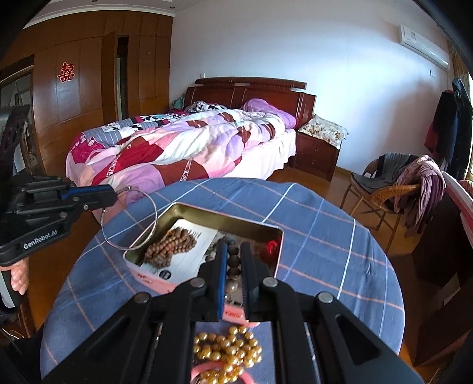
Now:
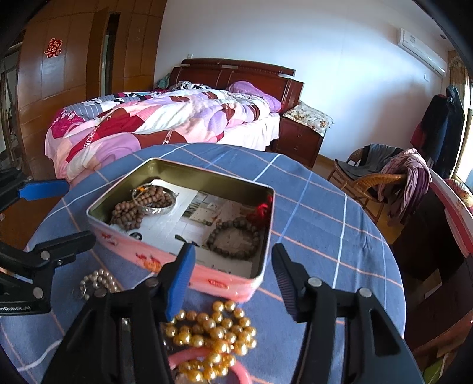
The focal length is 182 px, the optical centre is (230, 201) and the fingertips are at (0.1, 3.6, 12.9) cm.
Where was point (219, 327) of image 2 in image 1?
[232, 346]
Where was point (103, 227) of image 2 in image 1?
[138, 269]
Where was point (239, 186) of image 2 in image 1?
[252, 227]
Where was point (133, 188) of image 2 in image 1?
[161, 229]
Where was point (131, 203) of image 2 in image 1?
[160, 245]
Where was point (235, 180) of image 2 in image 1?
[248, 222]
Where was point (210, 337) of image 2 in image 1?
[225, 353]
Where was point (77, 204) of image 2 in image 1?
[111, 243]
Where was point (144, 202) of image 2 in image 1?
[171, 244]
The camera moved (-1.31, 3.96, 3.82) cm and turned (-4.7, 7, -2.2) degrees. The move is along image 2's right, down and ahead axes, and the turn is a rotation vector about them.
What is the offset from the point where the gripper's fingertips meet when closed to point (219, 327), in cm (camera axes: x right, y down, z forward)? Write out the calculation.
Same point in image 1: (232, 346)
Lens distortion: too large to triangulate
Estimated depth ≈ 12.1 cm
Right of the camera ≈ -0.9 cm
Down from the camera ≈ 10.2 cm
From the fingertips = (right, down, depth) − fingertips = (-0.9, 10.2, 12.1) − (0.1, 3.6, 12.9) = (-1.0, 6.6, -0.8) cm
Would the fingertips close on that exact spot? no
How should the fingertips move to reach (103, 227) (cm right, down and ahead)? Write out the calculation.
Same point in image 1: (138, 269)
Lens distortion: too large to triangulate
Estimated depth ≈ 14.9 cm
Right of the camera ≈ -12.9 cm
Down from the camera ≈ 2.6 cm
From the fingertips = (right, down, depth) − fingertips = (-12.9, 2.6, 14.9) − (0.1, 3.6, 12.9) = (-13.0, -1.0, 2.0) cm
Would the fingertips close on that exact spot? no
